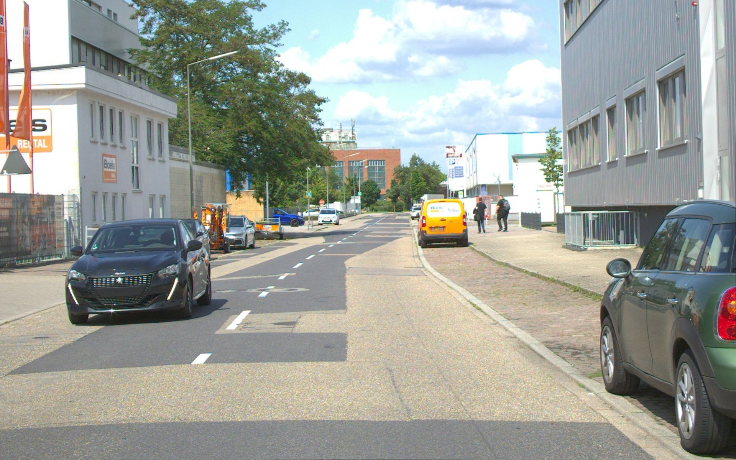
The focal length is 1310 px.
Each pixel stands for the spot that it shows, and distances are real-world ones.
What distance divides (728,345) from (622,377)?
3.15m

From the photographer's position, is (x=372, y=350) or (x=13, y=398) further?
(x=372, y=350)

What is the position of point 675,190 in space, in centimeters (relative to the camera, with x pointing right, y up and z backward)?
(709, 79, -3006)

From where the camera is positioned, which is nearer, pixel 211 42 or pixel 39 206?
pixel 39 206

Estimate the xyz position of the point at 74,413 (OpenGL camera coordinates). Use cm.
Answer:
(-219, -141, -990)

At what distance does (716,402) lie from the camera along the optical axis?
7.78m

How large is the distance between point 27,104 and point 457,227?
649 inches

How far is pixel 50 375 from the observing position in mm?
12586

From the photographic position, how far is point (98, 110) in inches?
1736

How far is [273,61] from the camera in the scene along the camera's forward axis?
71120 millimetres

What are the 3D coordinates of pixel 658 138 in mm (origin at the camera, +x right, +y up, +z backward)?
(7326, 2144, -32879)

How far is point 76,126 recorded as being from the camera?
4295 centimetres

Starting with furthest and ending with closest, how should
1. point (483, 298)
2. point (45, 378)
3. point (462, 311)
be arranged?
point (483, 298)
point (462, 311)
point (45, 378)

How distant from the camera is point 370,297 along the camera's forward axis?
2249 cm

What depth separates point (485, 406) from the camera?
1030cm

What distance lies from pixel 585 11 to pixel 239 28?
2956cm

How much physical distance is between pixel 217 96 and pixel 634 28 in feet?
132

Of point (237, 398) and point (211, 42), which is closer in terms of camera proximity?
point (237, 398)

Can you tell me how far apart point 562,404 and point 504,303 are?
10.7 metres

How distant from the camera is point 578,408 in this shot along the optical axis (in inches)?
404

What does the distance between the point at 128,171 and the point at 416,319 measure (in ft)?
102

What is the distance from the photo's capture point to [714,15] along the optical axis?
83.6ft

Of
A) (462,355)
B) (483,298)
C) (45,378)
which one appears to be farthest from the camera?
(483,298)
